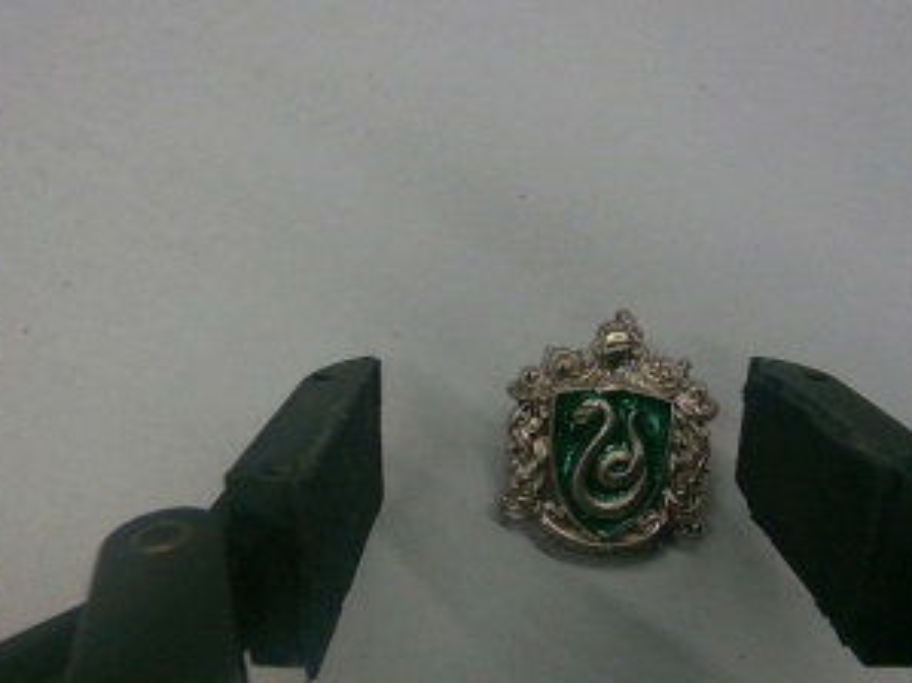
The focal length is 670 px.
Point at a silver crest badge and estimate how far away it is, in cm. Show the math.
Pixel: (608, 449)
Opposite edges: (601, 557), (621, 311)
Size in pixels = sqrt((621 - 601)**2 + (557 - 311)**2) = 247 px
Real size ~ 3.9 cm
Distance from the camera = focal length * real size / size in pixels = 670 * 3.9 / 247 = 10.6 cm
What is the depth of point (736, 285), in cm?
12.7
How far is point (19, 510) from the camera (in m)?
0.11
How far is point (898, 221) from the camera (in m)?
0.13
